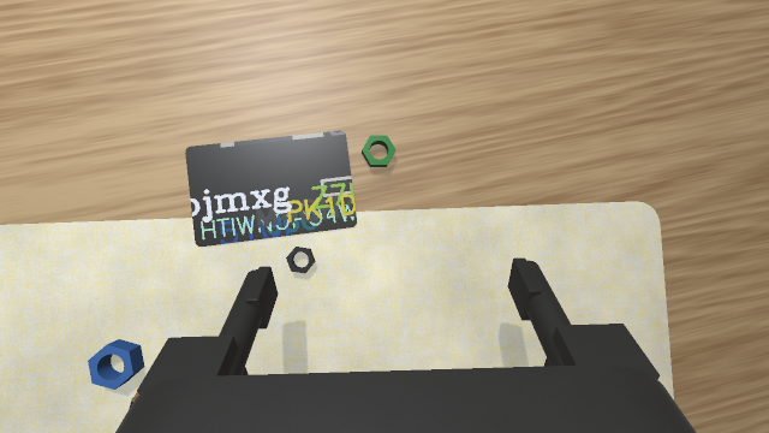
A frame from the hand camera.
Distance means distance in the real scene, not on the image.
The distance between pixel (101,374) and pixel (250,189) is 11 centimeters.
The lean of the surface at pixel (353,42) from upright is 90 degrees.
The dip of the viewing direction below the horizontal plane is 84 degrees.
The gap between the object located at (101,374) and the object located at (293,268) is 9 centimeters.
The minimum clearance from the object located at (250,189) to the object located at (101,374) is 6 centimeters.
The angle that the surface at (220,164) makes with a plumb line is 90 degrees.
